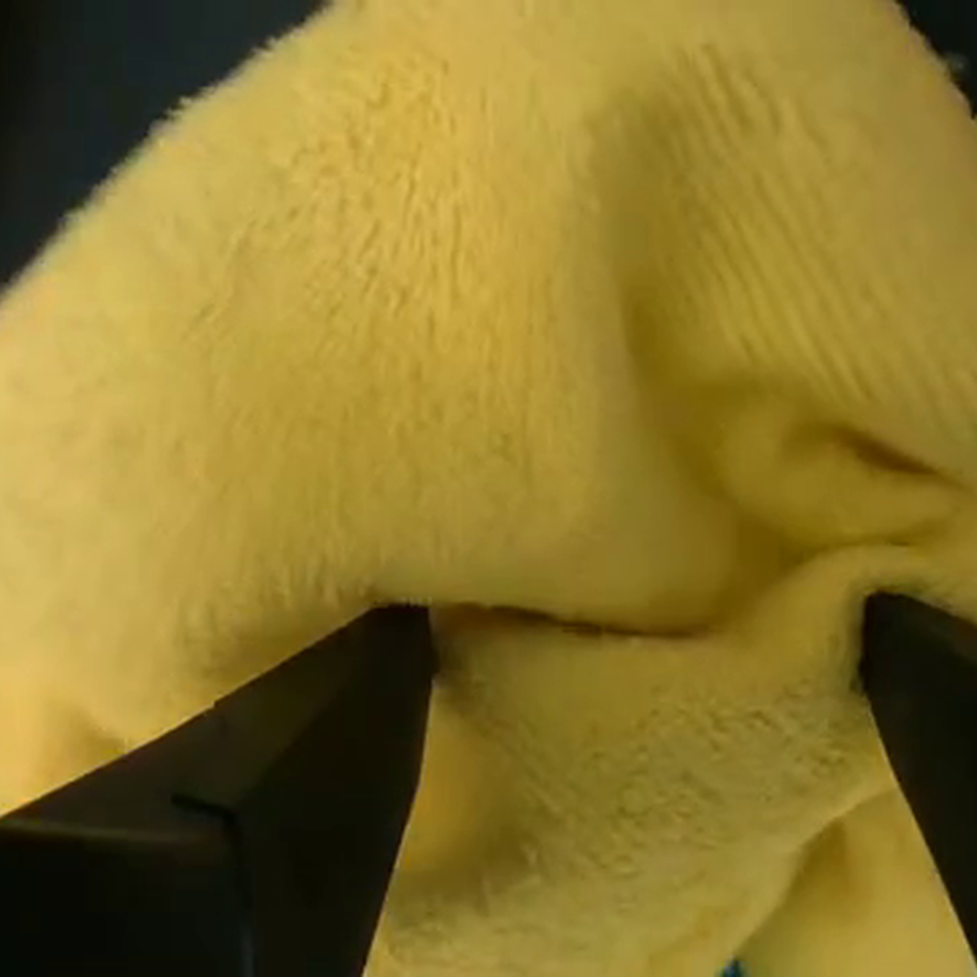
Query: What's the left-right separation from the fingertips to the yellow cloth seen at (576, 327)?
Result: Left by 9 millimetres
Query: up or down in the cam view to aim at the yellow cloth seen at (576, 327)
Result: Up
